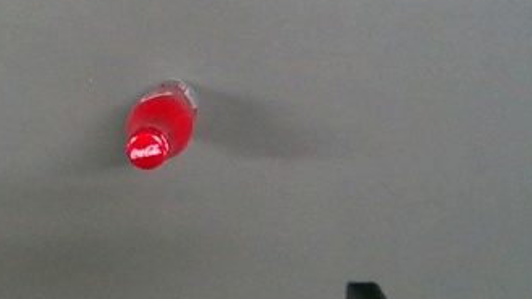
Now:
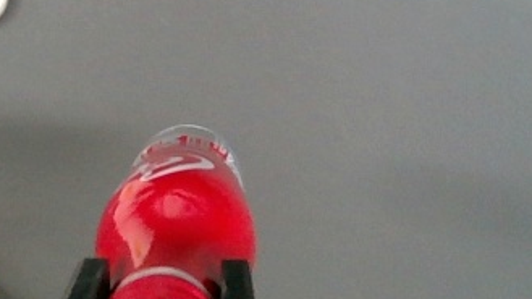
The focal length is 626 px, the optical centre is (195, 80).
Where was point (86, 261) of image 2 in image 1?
on the gripper
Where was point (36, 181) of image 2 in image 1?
out of view
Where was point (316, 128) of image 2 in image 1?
[262, 158]
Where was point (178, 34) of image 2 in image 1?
[108, 90]
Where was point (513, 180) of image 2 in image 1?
[471, 174]
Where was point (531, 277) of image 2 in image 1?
[512, 270]
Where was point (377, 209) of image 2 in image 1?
[340, 228]
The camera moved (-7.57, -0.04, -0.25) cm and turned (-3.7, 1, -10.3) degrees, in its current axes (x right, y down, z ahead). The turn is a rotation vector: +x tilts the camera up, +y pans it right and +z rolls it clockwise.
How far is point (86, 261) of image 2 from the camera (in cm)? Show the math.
Match in image 1: it moves with the camera, so can't triangulate
Depth by eye ~ 14.9 cm
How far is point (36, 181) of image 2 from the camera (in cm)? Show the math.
Match in image 1: out of view, so can't triangulate
Depth by eye ~ 63.3 cm
